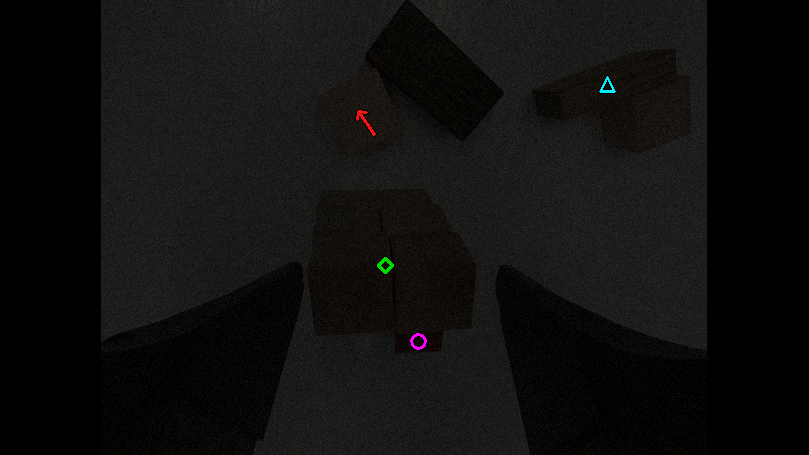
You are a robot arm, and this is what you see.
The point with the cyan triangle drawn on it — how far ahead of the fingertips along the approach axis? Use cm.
8.5 cm.
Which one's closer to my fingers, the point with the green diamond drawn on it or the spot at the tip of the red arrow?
The point with the green diamond drawn on it.
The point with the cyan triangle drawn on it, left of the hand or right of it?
Right.
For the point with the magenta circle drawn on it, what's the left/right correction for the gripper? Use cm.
Right: 1.0 cm.
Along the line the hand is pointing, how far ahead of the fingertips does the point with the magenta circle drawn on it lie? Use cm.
1.3 cm.
